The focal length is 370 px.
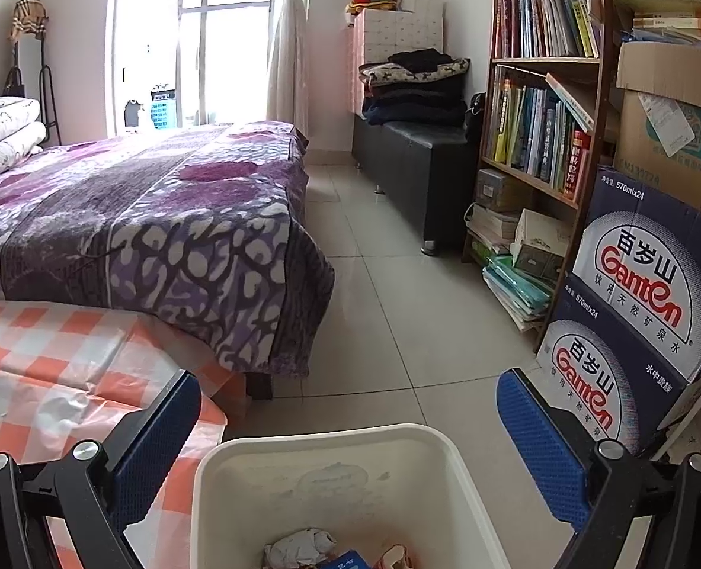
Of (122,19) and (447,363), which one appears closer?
(447,363)

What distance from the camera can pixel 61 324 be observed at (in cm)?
38.7

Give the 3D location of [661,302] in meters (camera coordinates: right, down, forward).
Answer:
(0.495, 0.033, 0.425)

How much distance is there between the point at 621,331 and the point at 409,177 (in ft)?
2.98

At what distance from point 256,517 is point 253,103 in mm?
2500

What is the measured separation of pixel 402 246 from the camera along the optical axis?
1.29 metres

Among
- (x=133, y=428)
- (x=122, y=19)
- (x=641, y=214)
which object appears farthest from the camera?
(x=122, y=19)

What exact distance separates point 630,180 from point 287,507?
698 millimetres

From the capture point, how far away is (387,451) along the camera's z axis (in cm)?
31.6

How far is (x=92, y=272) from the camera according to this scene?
450 millimetres

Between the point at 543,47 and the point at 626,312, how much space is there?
630 millimetres

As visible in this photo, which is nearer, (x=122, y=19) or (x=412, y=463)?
(x=412, y=463)

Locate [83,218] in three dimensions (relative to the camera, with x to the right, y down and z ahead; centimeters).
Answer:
(-44.9, -10.7, 48.8)

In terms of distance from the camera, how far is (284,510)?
342 mm

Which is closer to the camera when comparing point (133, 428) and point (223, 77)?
point (133, 428)

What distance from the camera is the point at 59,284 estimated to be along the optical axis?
441 millimetres

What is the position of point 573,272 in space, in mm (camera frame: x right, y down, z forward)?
(456, -21, 649)

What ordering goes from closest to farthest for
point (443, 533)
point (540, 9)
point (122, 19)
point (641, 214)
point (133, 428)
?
1. point (133, 428)
2. point (443, 533)
3. point (641, 214)
4. point (540, 9)
5. point (122, 19)

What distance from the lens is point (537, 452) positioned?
7.8 cm

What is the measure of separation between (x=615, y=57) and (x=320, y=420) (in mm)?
884

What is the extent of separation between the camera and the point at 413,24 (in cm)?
157.2

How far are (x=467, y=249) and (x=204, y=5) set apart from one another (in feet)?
7.65

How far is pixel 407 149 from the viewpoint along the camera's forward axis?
120.6cm
